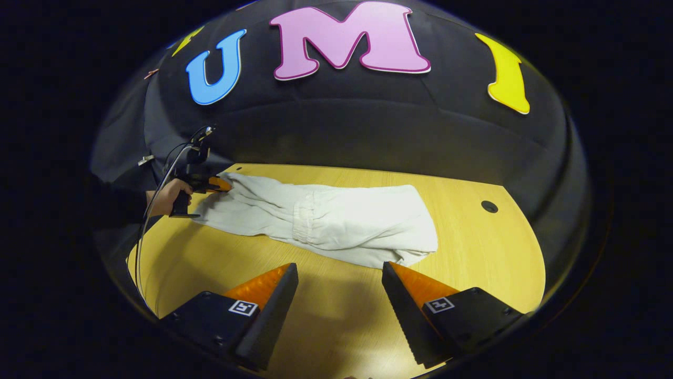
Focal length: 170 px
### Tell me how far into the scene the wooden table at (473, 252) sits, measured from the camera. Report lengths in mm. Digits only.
217

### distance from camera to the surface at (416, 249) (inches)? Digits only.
9.0

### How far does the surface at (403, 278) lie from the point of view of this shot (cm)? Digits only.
11.0

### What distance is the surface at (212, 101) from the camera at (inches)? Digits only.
14.9

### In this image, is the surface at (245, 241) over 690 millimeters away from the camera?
No.

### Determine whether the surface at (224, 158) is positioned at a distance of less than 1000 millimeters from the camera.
Yes.

